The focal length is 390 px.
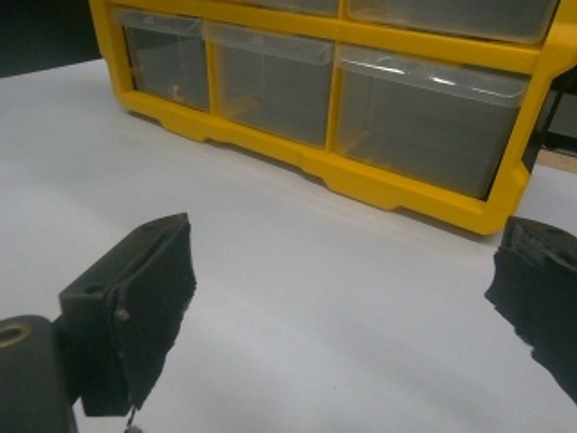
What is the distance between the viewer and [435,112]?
24.3 centimetres

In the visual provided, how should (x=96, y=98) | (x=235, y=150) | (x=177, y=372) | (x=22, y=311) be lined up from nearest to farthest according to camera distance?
(x=177, y=372), (x=22, y=311), (x=235, y=150), (x=96, y=98)

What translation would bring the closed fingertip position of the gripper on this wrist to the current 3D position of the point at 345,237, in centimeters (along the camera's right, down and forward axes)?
(2.4, 0.7, 14.7)

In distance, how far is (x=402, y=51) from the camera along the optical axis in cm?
23.2

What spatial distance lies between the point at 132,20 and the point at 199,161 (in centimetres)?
14.4

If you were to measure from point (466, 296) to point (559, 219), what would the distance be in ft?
0.42

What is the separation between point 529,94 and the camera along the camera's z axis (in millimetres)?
201

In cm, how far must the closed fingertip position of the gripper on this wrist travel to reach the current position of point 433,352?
10.9

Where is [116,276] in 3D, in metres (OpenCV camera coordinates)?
(-0.030, 0.010, 0.069)

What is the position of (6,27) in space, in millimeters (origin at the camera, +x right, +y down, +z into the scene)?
(-368, -246, 523)

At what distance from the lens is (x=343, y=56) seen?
25.4cm

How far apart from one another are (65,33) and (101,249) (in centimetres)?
49.0

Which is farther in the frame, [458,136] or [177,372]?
[458,136]

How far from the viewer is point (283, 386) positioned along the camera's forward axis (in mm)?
170

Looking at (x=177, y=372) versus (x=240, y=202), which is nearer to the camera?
(x=177, y=372)

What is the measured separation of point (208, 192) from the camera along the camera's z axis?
0.30 m

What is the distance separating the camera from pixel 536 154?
0.24 m

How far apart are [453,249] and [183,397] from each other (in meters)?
0.18

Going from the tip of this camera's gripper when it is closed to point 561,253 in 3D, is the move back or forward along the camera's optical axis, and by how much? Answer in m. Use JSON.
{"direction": "back", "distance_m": 0.037}

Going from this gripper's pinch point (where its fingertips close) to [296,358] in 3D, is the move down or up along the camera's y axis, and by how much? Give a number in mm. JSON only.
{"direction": "down", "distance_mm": 60}

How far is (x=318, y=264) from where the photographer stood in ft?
0.77

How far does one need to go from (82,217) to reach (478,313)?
0.838 feet

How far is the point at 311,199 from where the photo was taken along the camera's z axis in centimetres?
29.5

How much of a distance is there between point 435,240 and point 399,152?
0.07 metres

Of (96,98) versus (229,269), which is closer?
(229,269)

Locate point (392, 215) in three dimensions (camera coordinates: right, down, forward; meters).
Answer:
(0.075, -0.001, 0.280)

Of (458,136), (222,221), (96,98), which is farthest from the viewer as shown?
(96,98)
